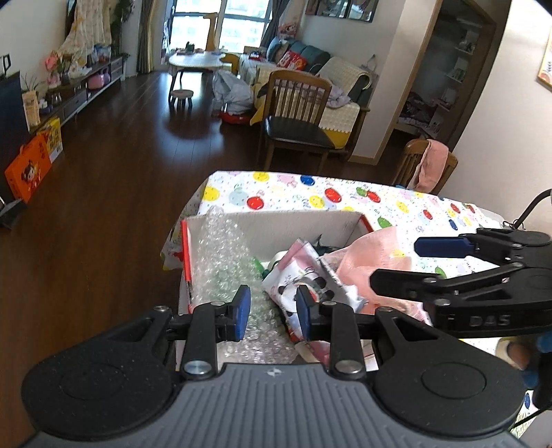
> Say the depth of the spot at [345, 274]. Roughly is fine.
27 cm
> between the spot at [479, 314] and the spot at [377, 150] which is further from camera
the spot at [377, 150]
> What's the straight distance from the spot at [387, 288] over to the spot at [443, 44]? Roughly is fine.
409 cm
